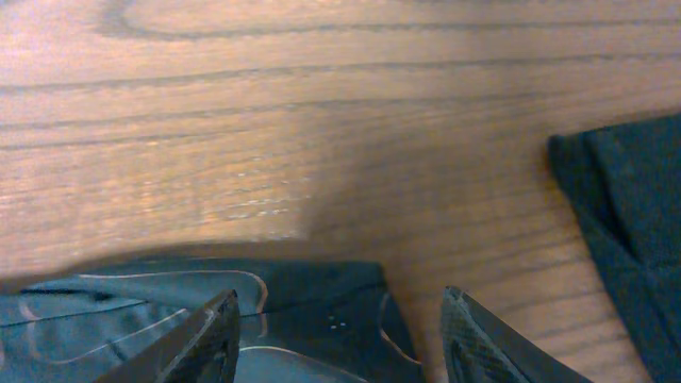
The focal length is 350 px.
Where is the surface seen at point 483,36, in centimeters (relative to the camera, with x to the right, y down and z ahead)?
(6.0, -6.3, 14.1)

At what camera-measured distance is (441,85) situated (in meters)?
0.140

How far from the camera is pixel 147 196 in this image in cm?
15.1

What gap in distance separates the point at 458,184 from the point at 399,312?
0.052m

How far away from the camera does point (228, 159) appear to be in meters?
0.149

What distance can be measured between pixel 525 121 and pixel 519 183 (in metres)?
0.025

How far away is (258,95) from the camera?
0.152 metres

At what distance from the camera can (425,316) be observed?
0.409 feet

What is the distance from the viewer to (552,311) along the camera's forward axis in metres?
0.119

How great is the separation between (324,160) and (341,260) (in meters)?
0.041

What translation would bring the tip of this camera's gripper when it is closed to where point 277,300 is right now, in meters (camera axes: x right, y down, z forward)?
(-0.022, 0.007, 0.035)

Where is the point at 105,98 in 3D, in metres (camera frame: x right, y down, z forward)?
(-0.111, -0.044, 0.164)

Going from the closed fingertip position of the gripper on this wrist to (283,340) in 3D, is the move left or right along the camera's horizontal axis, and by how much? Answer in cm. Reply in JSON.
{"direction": "left", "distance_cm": 2.0}

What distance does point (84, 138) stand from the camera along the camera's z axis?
16.2 cm

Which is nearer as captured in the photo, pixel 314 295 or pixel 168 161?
pixel 314 295

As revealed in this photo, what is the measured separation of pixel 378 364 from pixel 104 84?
176 millimetres

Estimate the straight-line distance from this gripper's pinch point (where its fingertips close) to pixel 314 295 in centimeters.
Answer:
3.5

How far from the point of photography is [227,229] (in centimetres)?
14.2

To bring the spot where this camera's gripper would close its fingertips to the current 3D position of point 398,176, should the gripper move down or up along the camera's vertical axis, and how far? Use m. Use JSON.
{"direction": "up", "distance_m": 0.040}

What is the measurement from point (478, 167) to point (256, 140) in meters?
0.091

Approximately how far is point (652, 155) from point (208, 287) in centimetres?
16.7

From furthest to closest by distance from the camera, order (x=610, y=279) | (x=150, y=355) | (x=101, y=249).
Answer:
1. (x=101, y=249)
2. (x=610, y=279)
3. (x=150, y=355)

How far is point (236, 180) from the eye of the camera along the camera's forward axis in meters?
0.146

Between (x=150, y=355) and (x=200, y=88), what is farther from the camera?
(x=200, y=88)

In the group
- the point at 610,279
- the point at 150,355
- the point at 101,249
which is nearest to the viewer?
the point at 150,355

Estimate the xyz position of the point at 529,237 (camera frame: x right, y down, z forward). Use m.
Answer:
(0.070, 0.017, 0.124)
